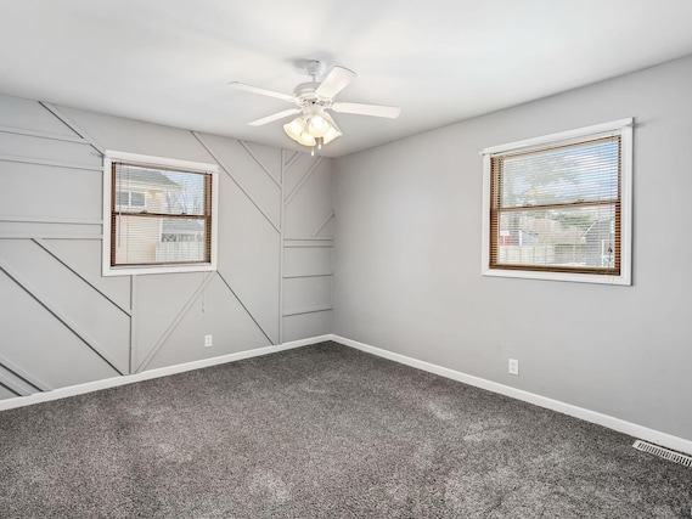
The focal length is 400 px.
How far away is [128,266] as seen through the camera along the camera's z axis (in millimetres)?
3698

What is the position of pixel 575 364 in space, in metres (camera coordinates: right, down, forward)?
(1.76, 0.80, 3.13)

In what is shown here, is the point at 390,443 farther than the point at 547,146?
No

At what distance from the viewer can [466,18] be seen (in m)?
2.14

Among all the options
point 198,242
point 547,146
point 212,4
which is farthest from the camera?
point 198,242

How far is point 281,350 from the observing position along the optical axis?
484 centimetres

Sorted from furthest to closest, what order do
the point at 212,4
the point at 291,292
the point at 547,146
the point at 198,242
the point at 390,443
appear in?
the point at 291,292 > the point at 198,242 > the point at 547,146 > the point at 390,443 > the point at 212,4

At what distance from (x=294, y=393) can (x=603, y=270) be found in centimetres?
265

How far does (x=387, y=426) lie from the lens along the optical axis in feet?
9.64

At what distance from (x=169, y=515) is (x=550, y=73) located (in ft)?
11.6

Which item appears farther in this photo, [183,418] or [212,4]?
[183,418]

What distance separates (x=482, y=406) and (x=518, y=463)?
2.75 feet

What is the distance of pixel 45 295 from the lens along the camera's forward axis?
3.24 metres

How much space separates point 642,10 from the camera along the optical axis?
209 centimetres

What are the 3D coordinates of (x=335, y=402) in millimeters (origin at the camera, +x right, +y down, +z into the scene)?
(-97, 1208, 3350)

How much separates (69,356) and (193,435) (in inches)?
60.7

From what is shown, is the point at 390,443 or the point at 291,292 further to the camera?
the point at 291,292

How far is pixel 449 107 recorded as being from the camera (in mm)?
3462

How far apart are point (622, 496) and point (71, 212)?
435 centimetres

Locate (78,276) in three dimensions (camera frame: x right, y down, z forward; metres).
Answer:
(-2.34, 0.15, 3.39)

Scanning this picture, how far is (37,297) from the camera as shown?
320 centimetres

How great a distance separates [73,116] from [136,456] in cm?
284

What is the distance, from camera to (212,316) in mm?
4262
